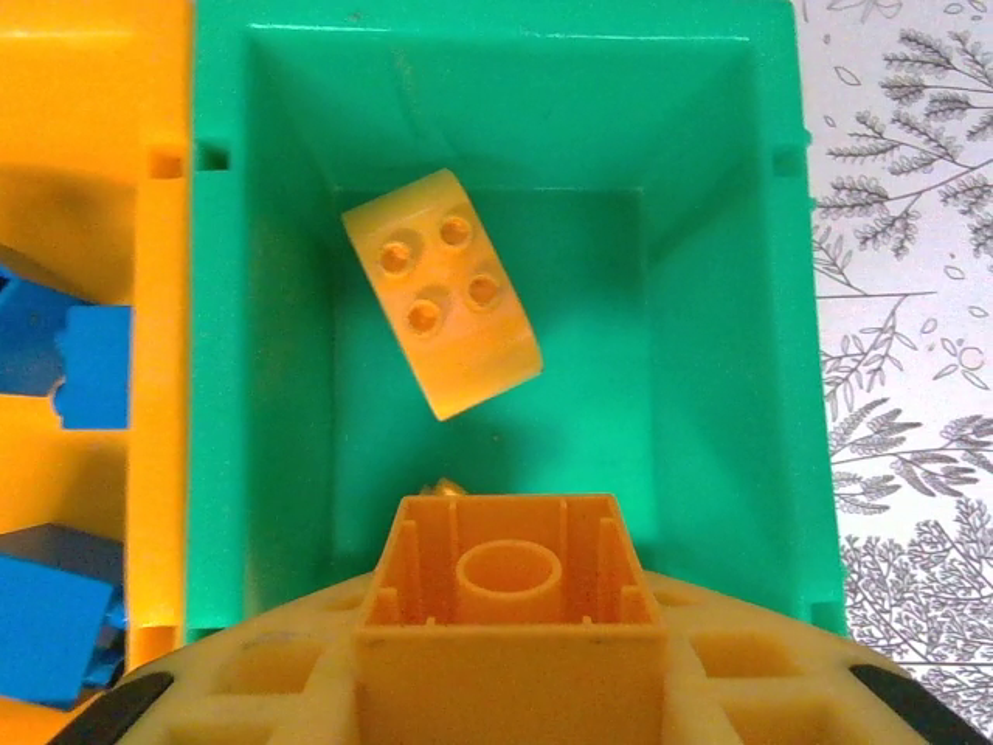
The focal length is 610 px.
If x runs from the photo's left edge rightward, is the blue lego at x=64, y=621's x minus the orange-yellow brick at x=429, y=259's x positive?
Answer: no
The arm nudges the orange-yellow brick at x=429, y=259 directly toward the blue lego at x=64, y=621. In which image direction does the orange-yellow brick at x=429, y=259 move, left or right?
Answer: left
